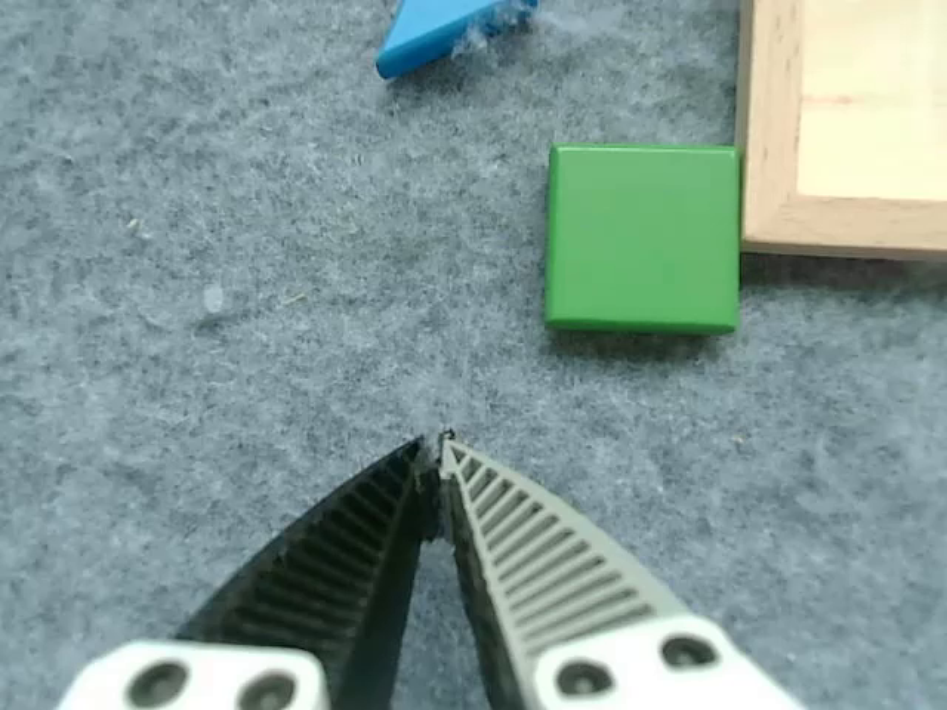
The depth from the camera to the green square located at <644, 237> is 12 cm.
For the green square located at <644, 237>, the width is 4 cm.
